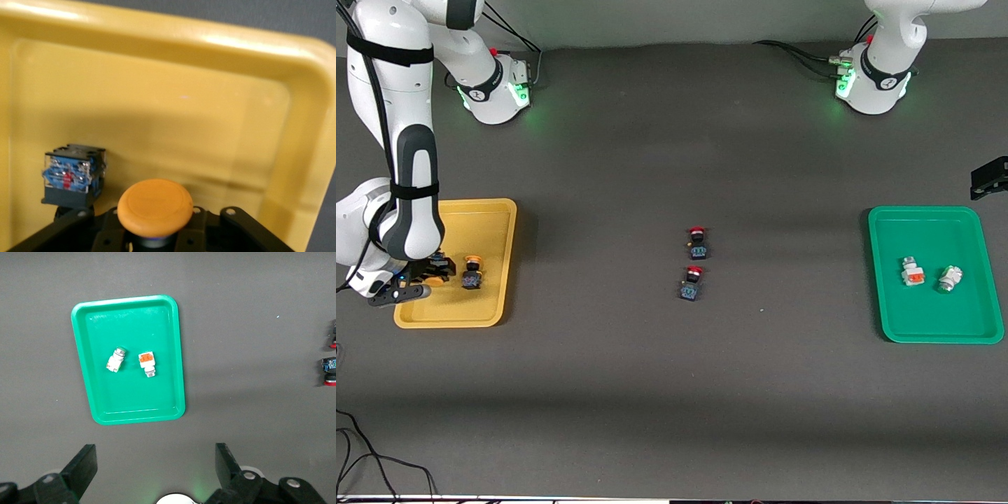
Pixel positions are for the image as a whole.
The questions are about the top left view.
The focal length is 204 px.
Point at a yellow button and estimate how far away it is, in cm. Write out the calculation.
Pixel: (155, 206)
Endpoints: (117, 208), (192, 208)
Span in the image = 192 − 117 = 75 px
Actual span ≈ 4.1 cm
Distance from the camera = focal length × actual span / span in the image = 204 × 4.1 / 75 = 11.2 cm
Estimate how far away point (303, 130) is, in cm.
13.9
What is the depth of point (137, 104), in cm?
16.0
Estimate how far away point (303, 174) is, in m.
0.14
